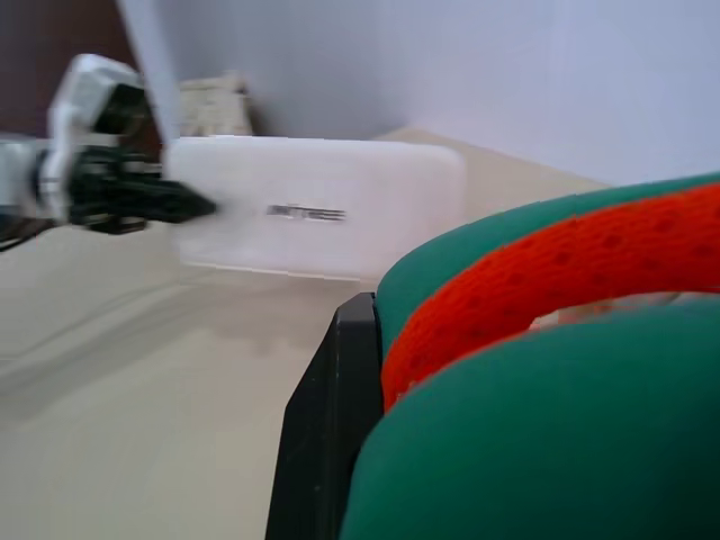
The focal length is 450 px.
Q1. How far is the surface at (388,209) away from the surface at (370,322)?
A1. 8.8 inches

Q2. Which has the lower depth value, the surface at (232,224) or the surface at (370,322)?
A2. the surface at (370,322)

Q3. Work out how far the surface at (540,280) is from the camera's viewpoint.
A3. 2.5 inches

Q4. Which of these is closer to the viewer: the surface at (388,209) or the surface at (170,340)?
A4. the surface at (388,209)

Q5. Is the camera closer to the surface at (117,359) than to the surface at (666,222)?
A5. nope

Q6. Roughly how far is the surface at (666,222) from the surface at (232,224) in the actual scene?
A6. 11.5 inches

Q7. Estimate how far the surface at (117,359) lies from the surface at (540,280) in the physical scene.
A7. 15.8 inches

